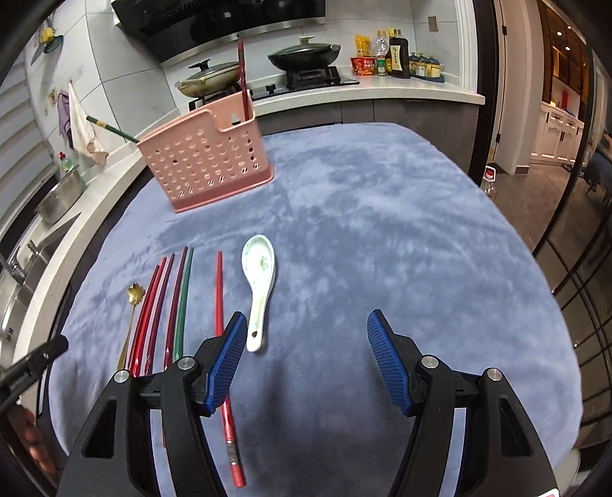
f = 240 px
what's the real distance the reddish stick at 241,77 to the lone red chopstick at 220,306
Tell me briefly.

approx 329 mm

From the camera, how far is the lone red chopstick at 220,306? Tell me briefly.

The depth is 215 mm.

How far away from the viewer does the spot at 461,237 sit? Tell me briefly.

212 mm.

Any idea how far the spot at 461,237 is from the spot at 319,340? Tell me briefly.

My estimate is 178 mm.

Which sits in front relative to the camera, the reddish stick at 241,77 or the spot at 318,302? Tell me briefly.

Closer: the spot at 318,302

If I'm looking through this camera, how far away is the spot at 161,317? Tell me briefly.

220 mm from the camera.

